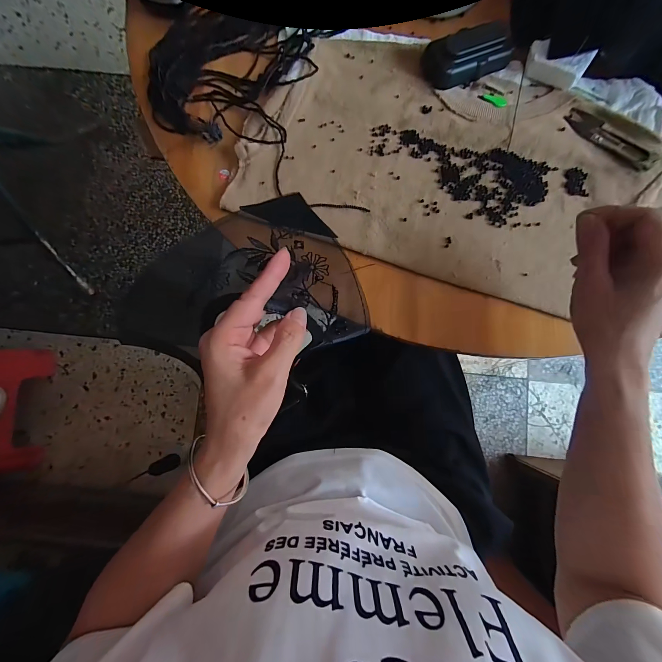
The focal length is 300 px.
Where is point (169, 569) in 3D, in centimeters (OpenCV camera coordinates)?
(-12.2, 18.0, 22.9)

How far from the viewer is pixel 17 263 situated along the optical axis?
103.8 cm

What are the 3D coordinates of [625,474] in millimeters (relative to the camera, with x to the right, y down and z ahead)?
(233, 113, 240)

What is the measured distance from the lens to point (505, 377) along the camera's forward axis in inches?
40.75

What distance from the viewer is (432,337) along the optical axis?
32.8 cm

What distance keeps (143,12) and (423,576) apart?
0.671 metres

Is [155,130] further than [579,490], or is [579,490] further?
[155,130]

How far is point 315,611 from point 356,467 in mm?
165

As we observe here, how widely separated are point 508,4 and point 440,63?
0.146m

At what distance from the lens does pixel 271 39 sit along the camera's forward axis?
37.6 cm

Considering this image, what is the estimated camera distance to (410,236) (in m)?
0.338

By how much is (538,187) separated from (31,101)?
1678 mm

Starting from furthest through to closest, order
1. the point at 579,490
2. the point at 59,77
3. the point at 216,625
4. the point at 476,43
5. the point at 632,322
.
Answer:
the point at 59,77
the point at 476,43
the point at 579,490
the point at 632,322
the point at 216,625

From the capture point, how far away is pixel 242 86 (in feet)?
1.201

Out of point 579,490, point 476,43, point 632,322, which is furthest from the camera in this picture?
point 476,43

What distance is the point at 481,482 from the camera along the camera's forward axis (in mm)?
398

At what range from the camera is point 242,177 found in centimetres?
35.0

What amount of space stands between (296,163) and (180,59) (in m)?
0.206

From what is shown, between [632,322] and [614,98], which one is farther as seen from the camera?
[614,98]

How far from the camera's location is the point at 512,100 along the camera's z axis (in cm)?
35.1

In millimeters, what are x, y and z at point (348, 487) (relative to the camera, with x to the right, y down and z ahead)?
(19, 166, 322)

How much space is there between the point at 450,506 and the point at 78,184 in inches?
58.35

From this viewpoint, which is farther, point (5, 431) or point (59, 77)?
point (59, 77)
